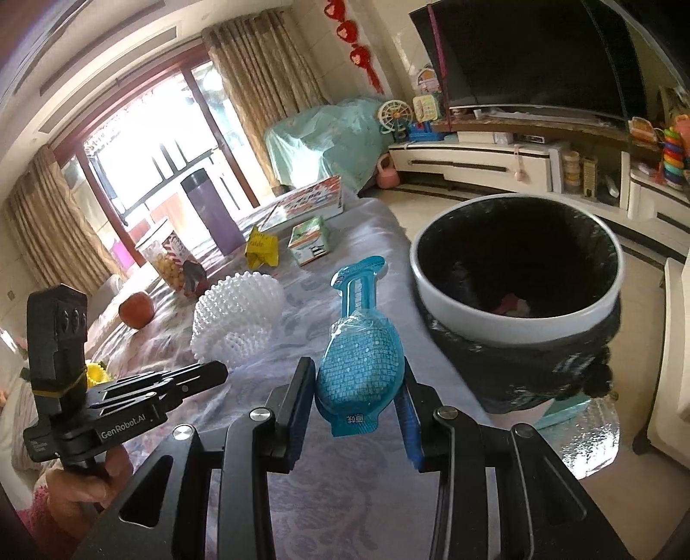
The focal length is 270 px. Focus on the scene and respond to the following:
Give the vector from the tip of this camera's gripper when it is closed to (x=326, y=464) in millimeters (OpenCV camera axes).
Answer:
(-15, 63, 7)

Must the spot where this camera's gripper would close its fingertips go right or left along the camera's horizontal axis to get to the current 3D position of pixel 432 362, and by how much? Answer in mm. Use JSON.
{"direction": "right", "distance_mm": 52}

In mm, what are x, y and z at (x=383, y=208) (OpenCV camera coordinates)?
(49, -133, 379)

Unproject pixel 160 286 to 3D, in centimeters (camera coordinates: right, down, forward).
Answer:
(-51.4, -3.0, 58.4)

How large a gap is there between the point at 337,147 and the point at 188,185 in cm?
131.5

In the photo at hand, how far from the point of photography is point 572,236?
0.195 m

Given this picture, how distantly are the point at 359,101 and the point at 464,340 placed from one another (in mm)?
2017

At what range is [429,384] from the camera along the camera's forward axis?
0.153 meters

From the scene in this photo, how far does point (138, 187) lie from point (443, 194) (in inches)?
122.83

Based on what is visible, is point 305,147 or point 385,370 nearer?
point 385,370

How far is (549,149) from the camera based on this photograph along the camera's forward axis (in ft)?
2.407

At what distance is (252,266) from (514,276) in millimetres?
351

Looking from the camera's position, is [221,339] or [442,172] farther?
[442,172]

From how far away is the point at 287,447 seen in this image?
0.065 metres

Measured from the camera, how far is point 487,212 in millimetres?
247

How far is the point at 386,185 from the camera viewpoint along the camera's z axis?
1663mm

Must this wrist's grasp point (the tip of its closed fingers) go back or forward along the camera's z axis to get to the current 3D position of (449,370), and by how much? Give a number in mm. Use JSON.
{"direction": "forward", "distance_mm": 27}

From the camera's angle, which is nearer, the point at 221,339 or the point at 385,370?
the point at 385,370

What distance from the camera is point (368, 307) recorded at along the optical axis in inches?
4.81

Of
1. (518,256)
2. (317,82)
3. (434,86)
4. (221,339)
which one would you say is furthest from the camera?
(317,82)

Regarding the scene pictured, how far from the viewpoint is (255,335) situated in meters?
0.150

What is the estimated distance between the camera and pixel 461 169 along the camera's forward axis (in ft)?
3.913

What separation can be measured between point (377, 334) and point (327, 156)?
1615 millimetres

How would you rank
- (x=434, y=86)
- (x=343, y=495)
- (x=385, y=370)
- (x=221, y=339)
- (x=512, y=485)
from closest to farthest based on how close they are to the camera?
(x=512, y=485) < (x=385, y=370) < (x=343, y=495) < (x=221, y=339) < (x=434, y=86)

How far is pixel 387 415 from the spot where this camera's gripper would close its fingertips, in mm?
44

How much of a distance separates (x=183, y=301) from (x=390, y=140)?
1.675 metres

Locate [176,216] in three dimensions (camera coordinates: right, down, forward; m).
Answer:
(-2.028, -0.948, 2.504)
